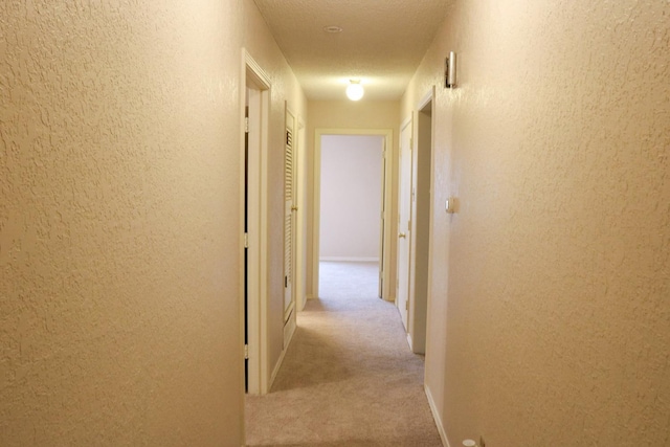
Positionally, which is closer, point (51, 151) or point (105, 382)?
point (51, 151)

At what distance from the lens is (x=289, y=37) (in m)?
3.38

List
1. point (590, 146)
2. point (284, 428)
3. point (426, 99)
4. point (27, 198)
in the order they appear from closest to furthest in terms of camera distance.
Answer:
point (27, 198) < point (590, 146) < point (284, 428) < point (426, 99)

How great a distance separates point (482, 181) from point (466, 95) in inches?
20.9

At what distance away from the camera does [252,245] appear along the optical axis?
3.16m

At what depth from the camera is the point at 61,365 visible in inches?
38.1

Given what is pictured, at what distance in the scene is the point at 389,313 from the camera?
5516 mm

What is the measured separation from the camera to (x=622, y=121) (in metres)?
0.95

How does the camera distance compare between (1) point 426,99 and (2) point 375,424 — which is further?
(1) point 426,99

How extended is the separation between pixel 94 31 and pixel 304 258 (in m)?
4.73

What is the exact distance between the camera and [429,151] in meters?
4.09

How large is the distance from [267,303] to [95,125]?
229cm

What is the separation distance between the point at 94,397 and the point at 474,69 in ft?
6.06

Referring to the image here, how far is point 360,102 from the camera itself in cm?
596

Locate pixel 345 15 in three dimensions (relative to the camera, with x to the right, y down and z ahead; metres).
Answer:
(0.06, -1.17, 2.92)

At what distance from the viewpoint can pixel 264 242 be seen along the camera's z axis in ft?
10.4

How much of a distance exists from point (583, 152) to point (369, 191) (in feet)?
26.3

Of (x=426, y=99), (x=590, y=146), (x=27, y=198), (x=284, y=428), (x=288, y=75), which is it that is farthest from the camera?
(x=288, y=75)

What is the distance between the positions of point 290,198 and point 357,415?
2032 mm

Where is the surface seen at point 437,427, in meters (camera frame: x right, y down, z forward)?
(0.57, 1.13, 2.89)

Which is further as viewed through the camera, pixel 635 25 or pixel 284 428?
pixel 284 428

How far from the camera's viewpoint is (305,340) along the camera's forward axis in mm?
4516

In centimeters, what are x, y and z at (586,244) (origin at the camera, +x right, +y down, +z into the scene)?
(52, 4, 109)
